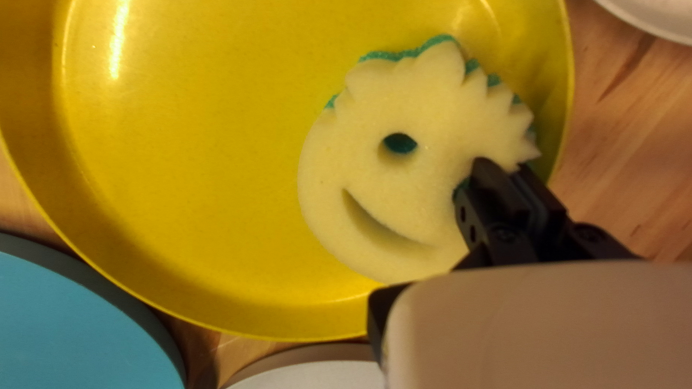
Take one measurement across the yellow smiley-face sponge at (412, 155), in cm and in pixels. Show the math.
Physical size: about 9.6 cm
Opposite edges: (338, 259), (479, 64)
Size in pixels = sqrt((479 - 338)^2 + (259 - 64)^2) = 241 px
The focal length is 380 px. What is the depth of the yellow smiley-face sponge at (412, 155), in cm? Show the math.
Depth = focal length * physical size / size in pixels = 380 * 9.6 / 241 = 15.1 cm
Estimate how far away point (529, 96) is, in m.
0.172
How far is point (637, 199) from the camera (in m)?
0.210
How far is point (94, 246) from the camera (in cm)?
20.6
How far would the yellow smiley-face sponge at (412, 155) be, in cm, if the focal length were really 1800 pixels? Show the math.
Depth = focal length * physical size / size in pixels = 1800 * 9.6 / 241 = 71.7 cm
